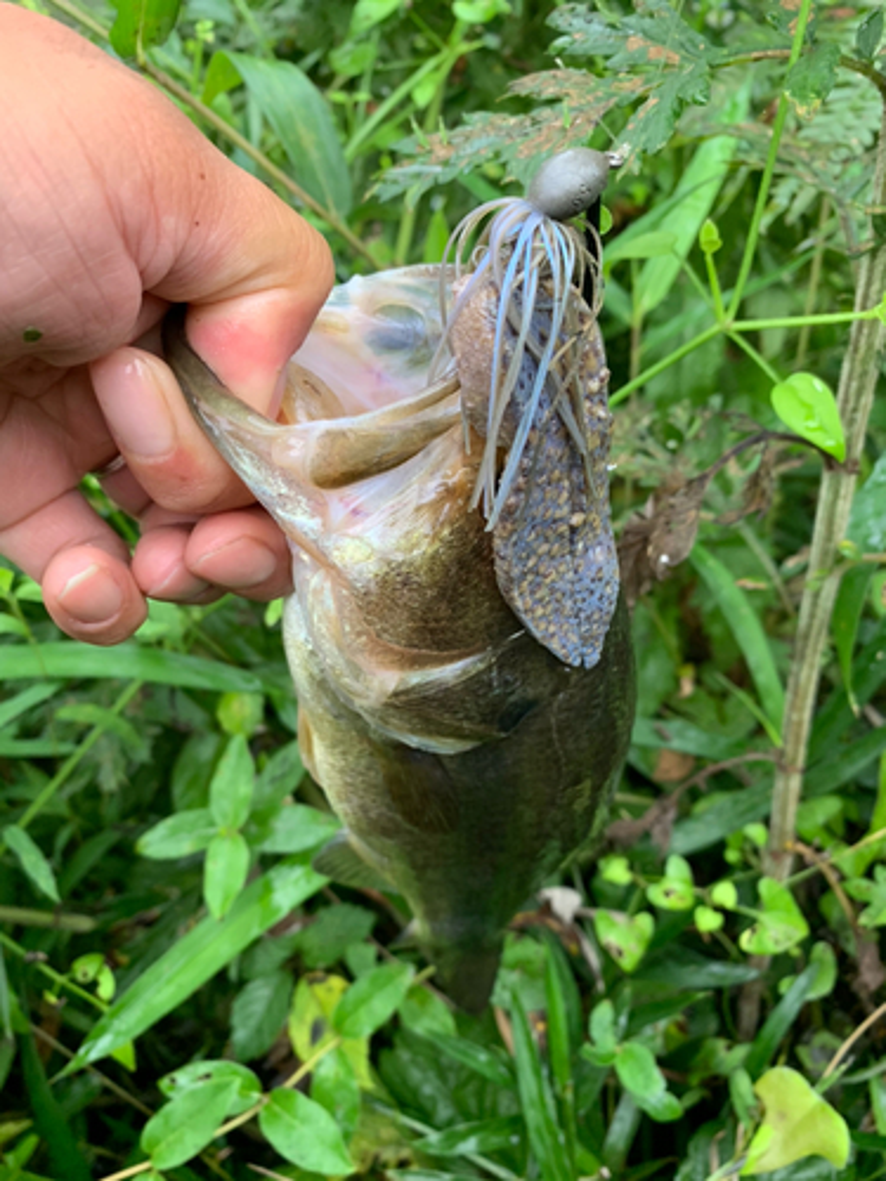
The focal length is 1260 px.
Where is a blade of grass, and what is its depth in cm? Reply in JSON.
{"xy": [199, 957], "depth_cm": 37.5}
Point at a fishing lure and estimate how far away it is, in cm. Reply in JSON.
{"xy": [539, 400], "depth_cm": 23.0}
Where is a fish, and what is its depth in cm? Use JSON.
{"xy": [450, 575], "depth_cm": 24.8}
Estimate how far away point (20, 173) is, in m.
0.241
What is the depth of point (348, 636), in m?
0.266
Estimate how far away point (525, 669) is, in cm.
26.6
